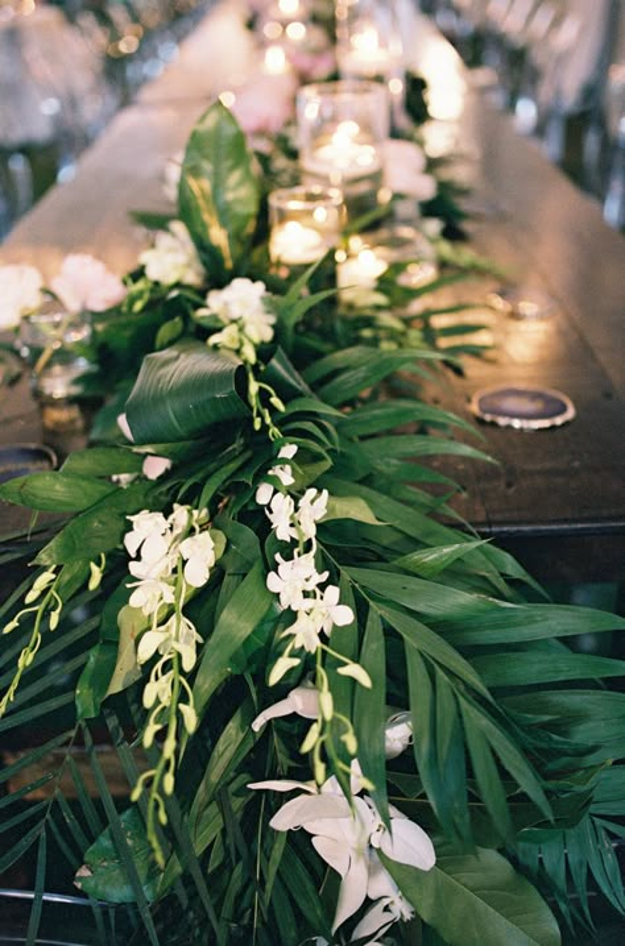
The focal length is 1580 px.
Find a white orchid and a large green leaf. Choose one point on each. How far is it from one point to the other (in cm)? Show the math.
White orchid: pixel (355, 847), depth ≈ 110.7 cm
Large green leaf: pixel (372, 712), depth ≈ 108.6 cm
Gap across the image ≈ 9.9 cm
Depth gap = 110.7 − 108.6 = 2.1 cm
Total distance = √(gap across the image² + depth gap²) = √(9.9² + 2.1²) = 10.1 cm
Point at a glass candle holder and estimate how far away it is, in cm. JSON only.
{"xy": [344, 139], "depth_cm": 198.9}
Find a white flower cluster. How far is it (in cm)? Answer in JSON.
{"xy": [301, 565], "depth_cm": 111.5}
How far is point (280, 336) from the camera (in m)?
1.46
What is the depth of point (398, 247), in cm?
195.1
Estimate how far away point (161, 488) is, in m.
1.25
